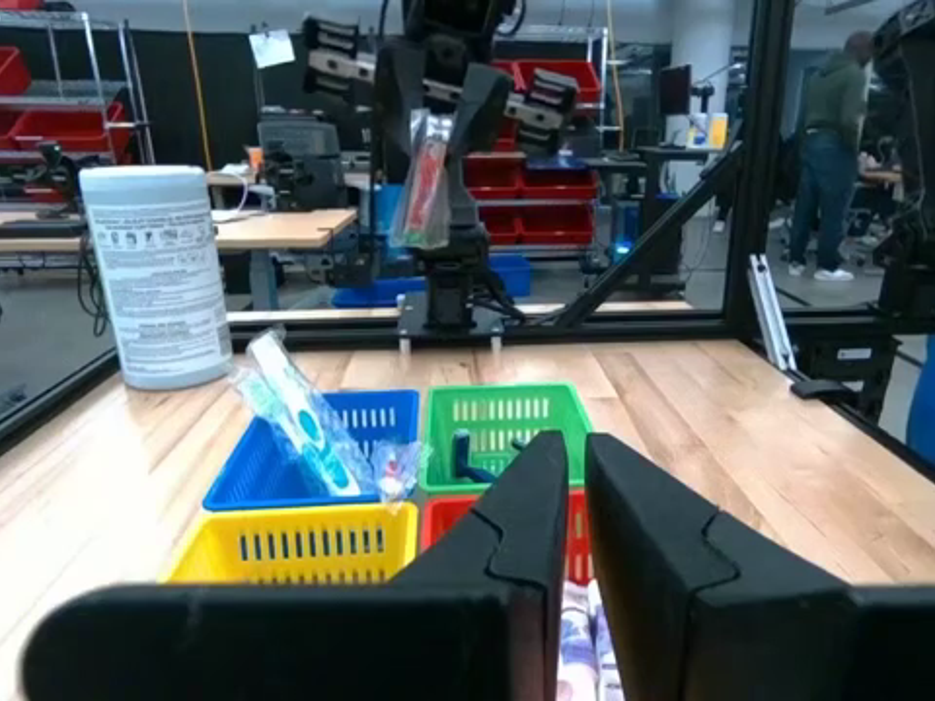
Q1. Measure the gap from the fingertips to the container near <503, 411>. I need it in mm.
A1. 385

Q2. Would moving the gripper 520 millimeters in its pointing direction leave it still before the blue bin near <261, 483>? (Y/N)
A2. N

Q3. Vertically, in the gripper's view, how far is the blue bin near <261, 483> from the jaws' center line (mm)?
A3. down 150

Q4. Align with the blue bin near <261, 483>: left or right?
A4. left

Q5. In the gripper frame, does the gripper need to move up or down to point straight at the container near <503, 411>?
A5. down

